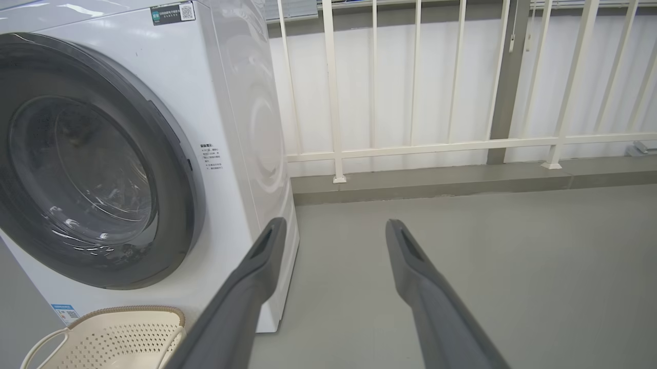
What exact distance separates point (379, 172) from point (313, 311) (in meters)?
0.849

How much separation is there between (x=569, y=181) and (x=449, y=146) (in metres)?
0.542

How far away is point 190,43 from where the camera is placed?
0.355m

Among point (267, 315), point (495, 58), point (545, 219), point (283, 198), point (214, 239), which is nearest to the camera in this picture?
point (214, 239)

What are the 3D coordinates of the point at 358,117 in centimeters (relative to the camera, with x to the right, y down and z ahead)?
(14.5, -31.1, 118.9)

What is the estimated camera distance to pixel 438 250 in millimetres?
833

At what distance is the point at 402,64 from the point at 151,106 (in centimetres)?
103.0

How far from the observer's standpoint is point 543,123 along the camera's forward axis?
1.145m

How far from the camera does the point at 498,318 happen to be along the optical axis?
0.581 m

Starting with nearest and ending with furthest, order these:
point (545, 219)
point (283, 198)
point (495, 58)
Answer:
point (283, 198)
point (545, 219)
point (495, 58)

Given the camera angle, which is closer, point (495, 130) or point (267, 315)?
point (267, 315)

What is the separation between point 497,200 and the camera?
1092 mm

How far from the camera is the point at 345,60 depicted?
1102 millimetres

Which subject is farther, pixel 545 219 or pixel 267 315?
pixel 545 219

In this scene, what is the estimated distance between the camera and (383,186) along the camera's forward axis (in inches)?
47.14

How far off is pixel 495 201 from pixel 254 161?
1.062 metres

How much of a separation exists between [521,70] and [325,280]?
123.5 centimetres

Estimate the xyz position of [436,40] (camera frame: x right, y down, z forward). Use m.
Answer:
(0.469, -0.615, 1.063)

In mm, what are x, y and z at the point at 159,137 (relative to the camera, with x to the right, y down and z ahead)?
(-249, -69, 368)

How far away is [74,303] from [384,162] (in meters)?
1.240

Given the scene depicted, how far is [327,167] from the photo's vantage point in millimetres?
1284

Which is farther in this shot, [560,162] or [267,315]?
[560,162]

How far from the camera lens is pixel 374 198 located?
121.1cm
